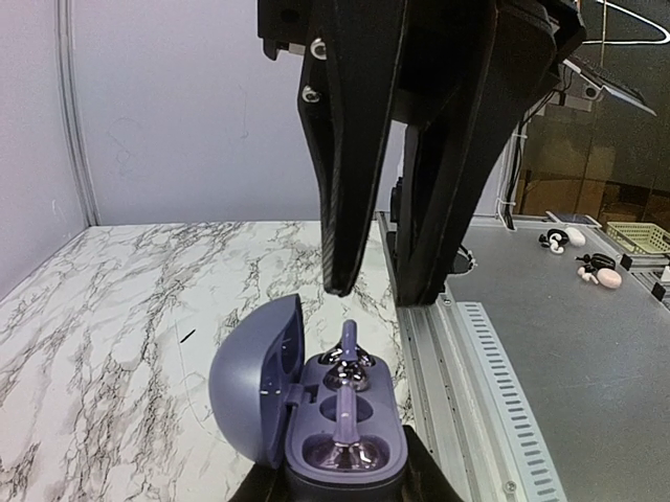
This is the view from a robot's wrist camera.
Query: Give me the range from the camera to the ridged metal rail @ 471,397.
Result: About 32.8 cm
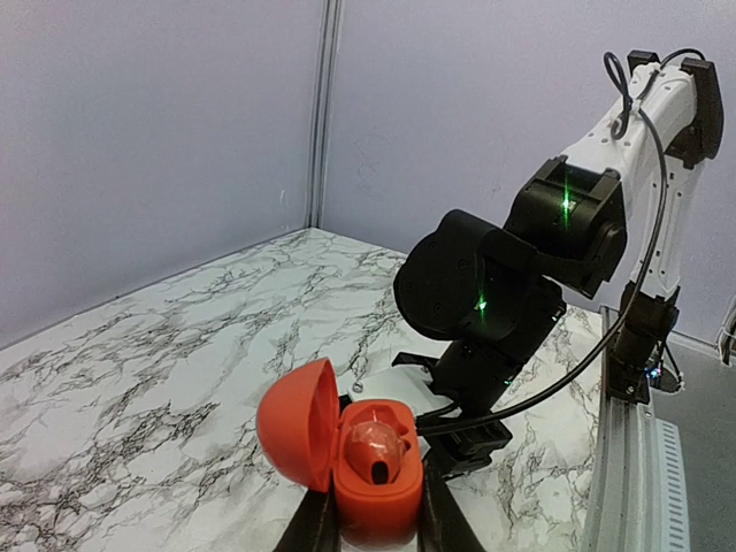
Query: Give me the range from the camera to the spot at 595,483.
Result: About 31.5 cm
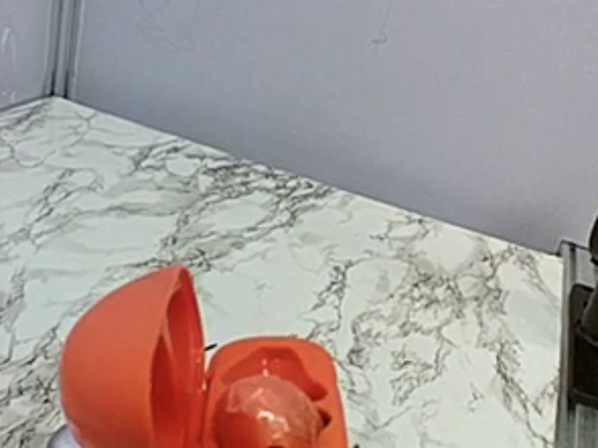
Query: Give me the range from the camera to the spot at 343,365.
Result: About 50.6 cm
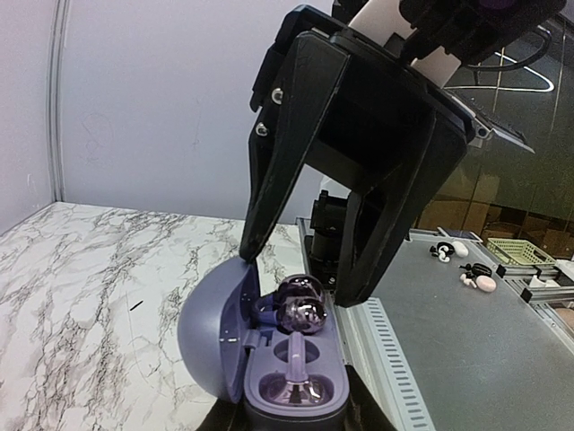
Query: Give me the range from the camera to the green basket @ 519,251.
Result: About 96.1 cm
